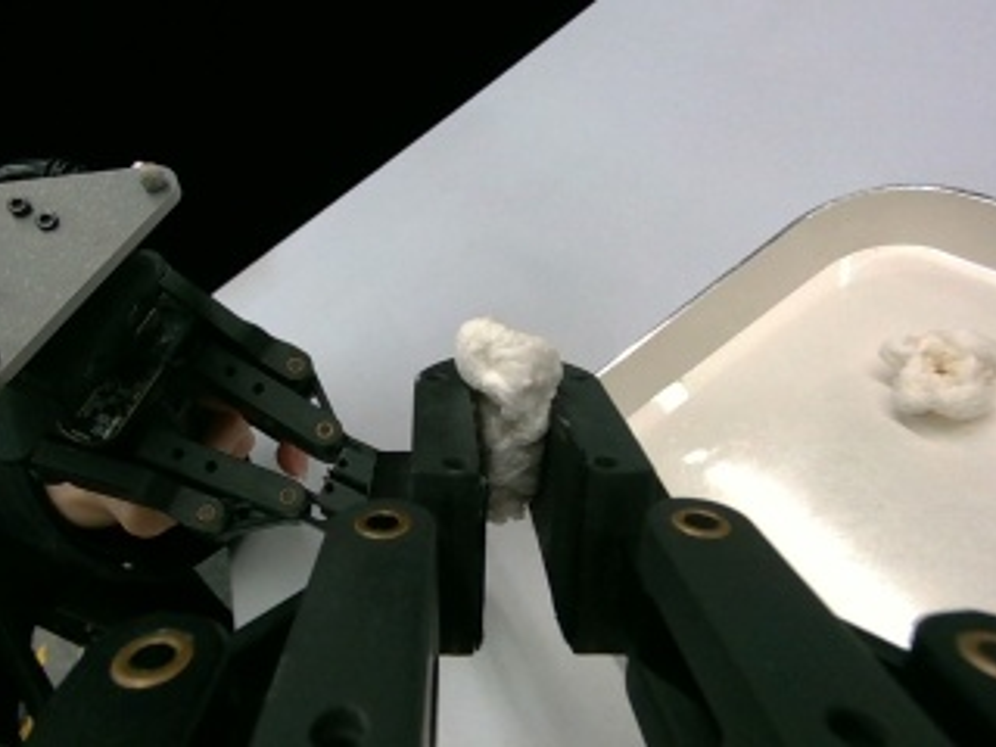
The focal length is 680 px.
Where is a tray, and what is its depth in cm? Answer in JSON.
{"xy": [929, 515], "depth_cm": 15.3}
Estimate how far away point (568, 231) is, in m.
0.32
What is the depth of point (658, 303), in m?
0.25
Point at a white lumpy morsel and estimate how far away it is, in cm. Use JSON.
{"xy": [508, 362], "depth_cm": 10.0}
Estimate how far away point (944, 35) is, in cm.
26.2
